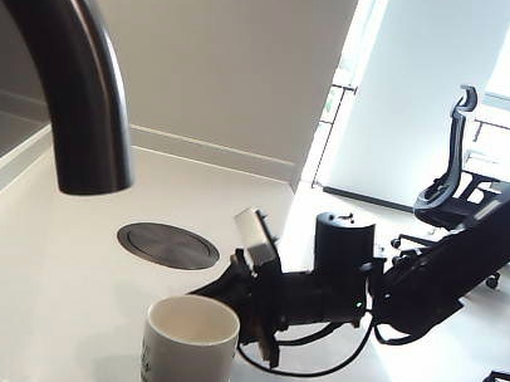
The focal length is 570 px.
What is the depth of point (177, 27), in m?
1.36
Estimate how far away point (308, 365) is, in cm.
67.7
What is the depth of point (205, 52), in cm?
137.4
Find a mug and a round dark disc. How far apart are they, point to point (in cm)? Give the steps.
Mug: at (186, 360), depth ≈ 49.1 cm
Round dark disc: at (167, 246), depth ≈ 90.3 cm
Offset across the image ≈ 6.6 cm
Depth offset = 90.3 - 49.1 = 41.2 cm
Straight-line distance = sqrt(offset across the image^2 + depth offset^2) = sqrt(6.6^2 + 41.2^2) = 41.7 cm
